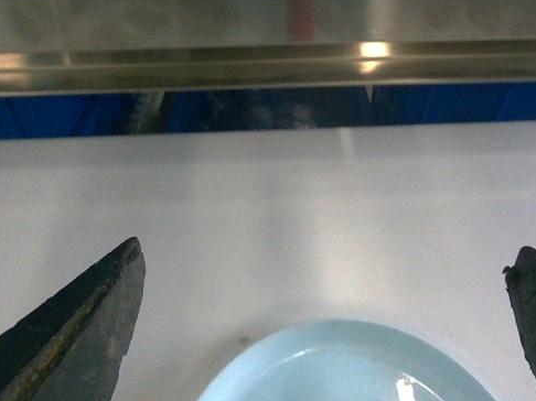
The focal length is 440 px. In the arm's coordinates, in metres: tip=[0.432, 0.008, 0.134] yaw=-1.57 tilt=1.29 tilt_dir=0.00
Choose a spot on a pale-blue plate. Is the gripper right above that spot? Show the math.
Pale-blue plate: at (290, 383)
Going straight down, the gripper lands: below the picture
Error right in the picture ≈ -0.010 m
Error up in the picture ≈ 0.021 m
Picture right, in the arm's axes = (cos(yaw), sin(yaw)) = (cos(-1.57), sin(-1.57)) = (0.001, -1.000)
Picture up, in the arm's axes = (-sin(yaw), cos(yaw)) = (1.000, 0.001)
Move = error right * picture right + error up * picture up = -0.010 * (0.001, -1.000) + 0.021 * (1.000, 0.001) = (0.021, 0.010) m
New position = tip + move = (0.432, 0.008) + (0.021, 0.010) = (0.453, 0.018) m
Length of the move = sqrt(0.021^2 + 0.010^2) = 0.023 m
Lined up (within 0.02 m)? 0.023 >= 0.02, so no
